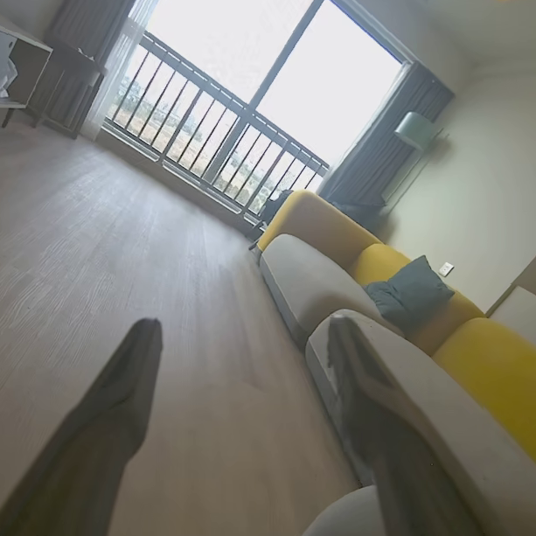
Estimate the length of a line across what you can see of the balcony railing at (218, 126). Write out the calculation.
True span ≈ 75.3 cm
Opposite edges: (182, 178), (239, 98)
Span in pixels = √((239 − 182)² + (178 − 98)²) = 98 px
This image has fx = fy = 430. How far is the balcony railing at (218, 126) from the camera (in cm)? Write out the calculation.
Depth = focal length × true span / span in pixels = 430 × 75.3 / 98 = 330.4 cm
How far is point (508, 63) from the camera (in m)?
3.005
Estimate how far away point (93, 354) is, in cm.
107.1
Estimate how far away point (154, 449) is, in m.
0.915
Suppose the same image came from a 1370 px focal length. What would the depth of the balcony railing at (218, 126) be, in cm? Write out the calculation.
Depth = focal length × true span / span in pixels = 1370 × 75.3 / 98 = 1052.7 cm
